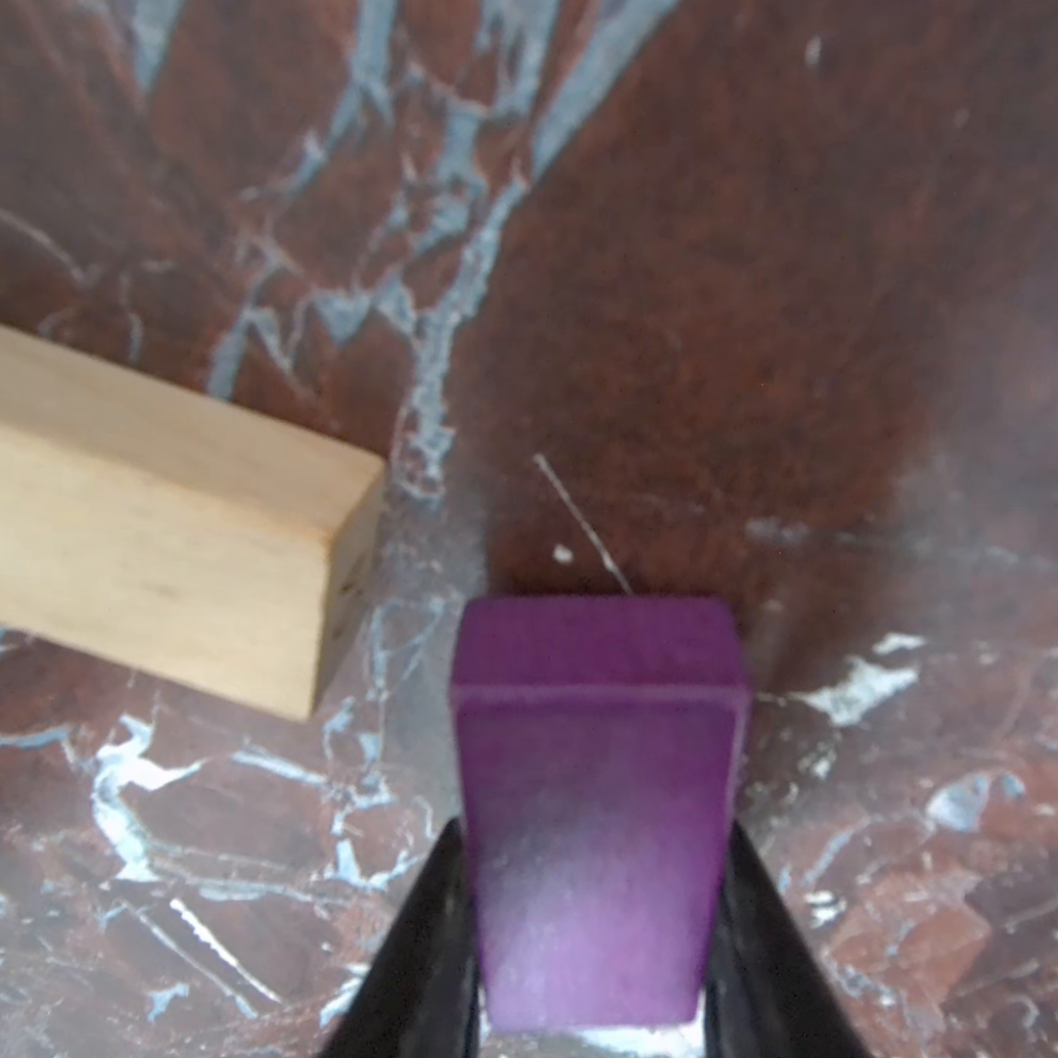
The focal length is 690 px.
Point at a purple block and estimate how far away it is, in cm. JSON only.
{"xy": [600, 690], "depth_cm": 6.6}
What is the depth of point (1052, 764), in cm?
8.3
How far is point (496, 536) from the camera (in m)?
0.08
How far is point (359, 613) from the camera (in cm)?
8.3
